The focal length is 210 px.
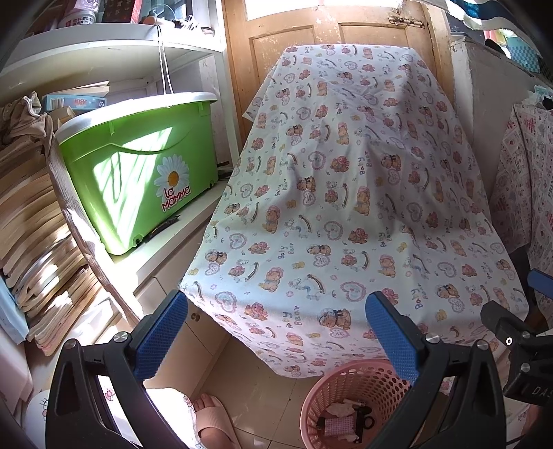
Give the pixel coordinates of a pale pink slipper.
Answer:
(211, 418)

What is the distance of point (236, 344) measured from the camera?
62.0 cm

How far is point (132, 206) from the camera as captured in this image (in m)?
0.338

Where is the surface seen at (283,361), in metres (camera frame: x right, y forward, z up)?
(0.018, 0.409, -0.292)

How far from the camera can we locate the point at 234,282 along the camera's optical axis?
29.4 cm

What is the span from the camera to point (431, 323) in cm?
18.2

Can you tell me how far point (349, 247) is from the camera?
0.327 m

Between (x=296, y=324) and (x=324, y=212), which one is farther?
(x=324, y=212)

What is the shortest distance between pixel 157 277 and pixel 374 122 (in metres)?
0.515

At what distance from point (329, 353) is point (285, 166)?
34.1 centimetres

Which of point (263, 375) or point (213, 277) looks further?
point (263, 375)

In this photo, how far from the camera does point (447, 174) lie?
0.323 metres

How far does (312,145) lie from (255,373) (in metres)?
0.624

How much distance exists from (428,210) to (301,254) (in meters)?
0.250

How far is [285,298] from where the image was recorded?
25.7 cm

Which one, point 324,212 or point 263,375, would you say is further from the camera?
point 263,375

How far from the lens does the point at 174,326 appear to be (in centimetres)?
8.4

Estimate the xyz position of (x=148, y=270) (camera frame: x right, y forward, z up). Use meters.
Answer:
(-0.230, 0.333, -0.073)
